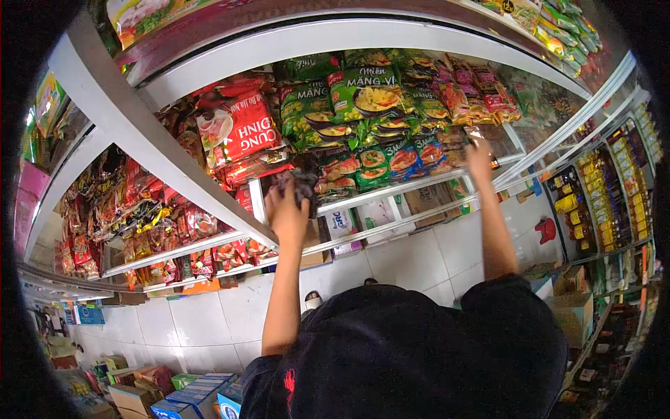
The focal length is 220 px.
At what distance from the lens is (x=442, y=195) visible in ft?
3.446

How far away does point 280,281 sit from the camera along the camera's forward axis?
0.364m

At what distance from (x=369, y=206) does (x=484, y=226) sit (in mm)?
676

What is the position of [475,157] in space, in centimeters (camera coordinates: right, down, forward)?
(28.9, -11.7, 38.7)

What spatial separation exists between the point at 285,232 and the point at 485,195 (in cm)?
40.1

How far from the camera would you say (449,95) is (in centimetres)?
44.1

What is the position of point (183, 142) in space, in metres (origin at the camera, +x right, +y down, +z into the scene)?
(-0.304, -0.133, 0.315)

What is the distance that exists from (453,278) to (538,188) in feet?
3.841

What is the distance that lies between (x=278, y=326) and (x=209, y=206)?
9.45 inches

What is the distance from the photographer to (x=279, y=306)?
0.346m

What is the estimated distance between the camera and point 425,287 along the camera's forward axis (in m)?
1.245

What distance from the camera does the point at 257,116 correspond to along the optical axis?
33.2 cm

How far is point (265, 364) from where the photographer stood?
258 millimetres

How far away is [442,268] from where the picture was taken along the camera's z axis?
4.129 feet

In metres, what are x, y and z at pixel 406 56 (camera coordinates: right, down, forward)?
(0.143, -0.339, 0.366)

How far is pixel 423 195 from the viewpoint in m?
1.034

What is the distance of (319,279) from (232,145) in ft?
3.774
